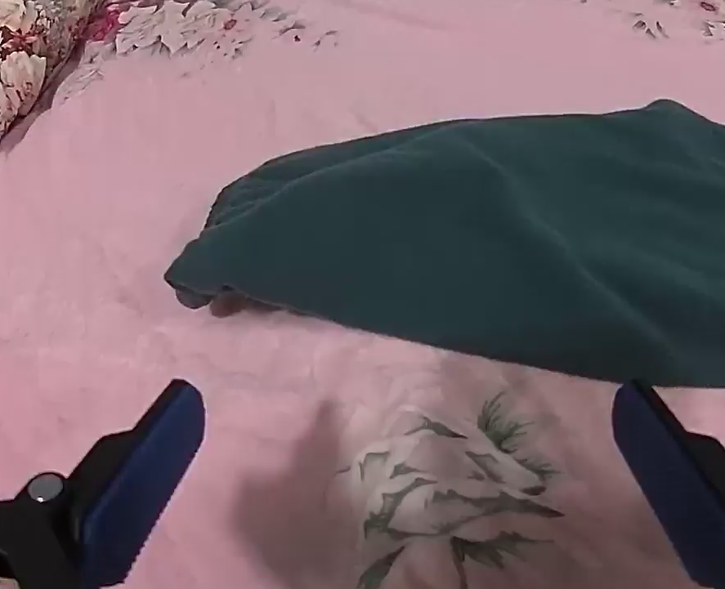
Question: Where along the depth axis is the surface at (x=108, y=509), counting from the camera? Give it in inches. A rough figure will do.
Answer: 3

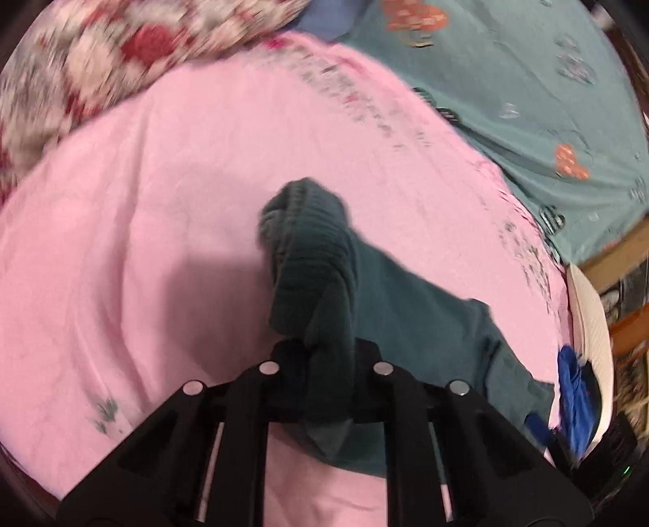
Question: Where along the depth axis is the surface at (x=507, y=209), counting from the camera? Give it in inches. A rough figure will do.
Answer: 19

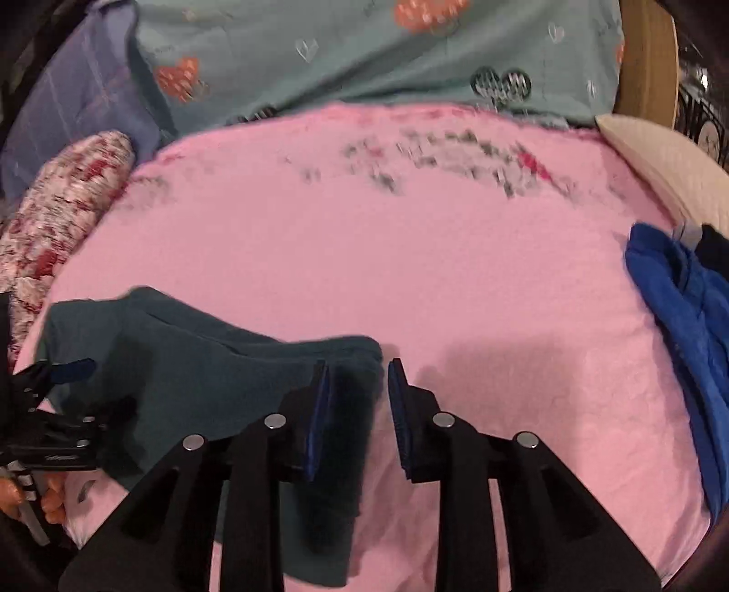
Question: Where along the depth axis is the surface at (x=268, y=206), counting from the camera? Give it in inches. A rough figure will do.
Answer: 13

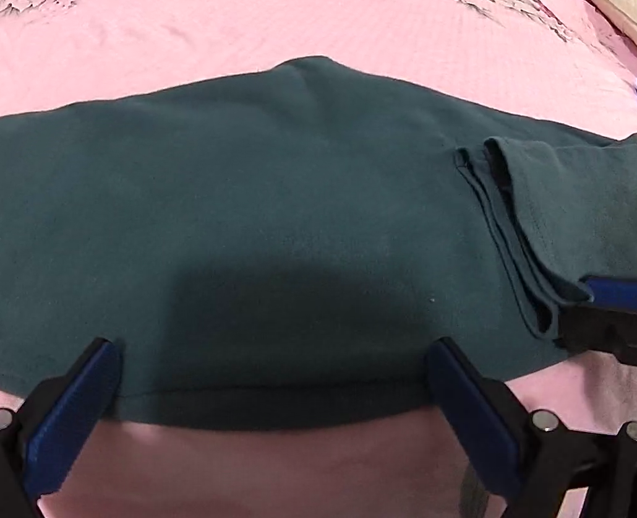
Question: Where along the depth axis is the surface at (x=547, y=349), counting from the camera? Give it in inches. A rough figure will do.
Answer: 5

